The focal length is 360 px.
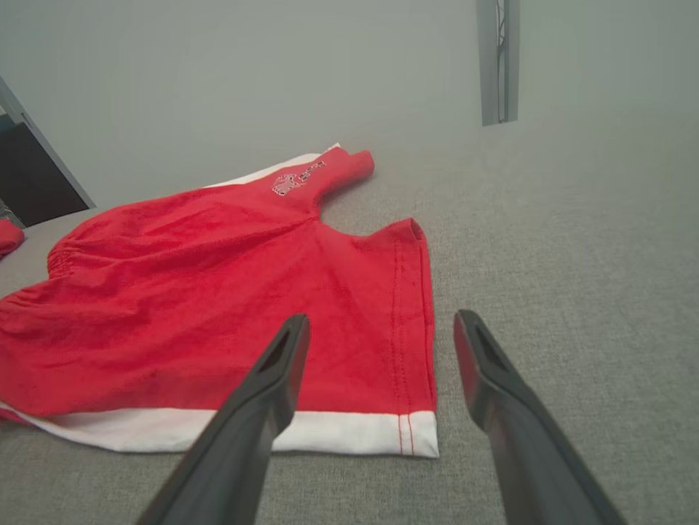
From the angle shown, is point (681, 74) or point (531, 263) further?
point (681, 74)

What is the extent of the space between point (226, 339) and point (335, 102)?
24.29 inches

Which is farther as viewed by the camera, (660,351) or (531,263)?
(531,263)

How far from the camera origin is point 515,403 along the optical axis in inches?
2.79

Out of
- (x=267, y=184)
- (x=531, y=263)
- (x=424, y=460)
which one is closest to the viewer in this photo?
(x=424, y=460)

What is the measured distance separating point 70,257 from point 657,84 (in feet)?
2.94

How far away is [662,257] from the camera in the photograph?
18.7cm

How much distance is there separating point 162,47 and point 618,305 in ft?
2.73

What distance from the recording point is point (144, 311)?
0.25 metres

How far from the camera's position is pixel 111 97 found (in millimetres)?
779

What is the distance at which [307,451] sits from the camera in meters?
0.16

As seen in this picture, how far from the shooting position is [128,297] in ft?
0.85

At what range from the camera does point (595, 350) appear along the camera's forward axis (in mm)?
157

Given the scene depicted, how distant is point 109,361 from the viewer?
0.22m

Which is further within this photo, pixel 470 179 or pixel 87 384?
pixel 470 179

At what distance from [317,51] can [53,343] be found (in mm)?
630

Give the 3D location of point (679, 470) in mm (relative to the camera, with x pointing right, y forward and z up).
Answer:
(120, 113, -75)

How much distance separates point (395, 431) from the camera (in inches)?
5.93

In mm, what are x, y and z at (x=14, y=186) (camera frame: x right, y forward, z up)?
(-1203, 1379, 272)

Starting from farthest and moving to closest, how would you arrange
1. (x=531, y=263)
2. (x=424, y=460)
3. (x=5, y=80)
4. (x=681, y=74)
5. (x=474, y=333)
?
(x=5, y=80) → (x=681, y=74) → (x=531, y=263) → (x=424, y=460) → (x=474, y=333)

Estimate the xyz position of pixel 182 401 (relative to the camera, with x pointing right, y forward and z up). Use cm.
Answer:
(-8.8, 19.2, -7.4)

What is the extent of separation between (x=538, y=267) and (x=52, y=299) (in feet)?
1.06

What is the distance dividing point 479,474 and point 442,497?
0.058 ft
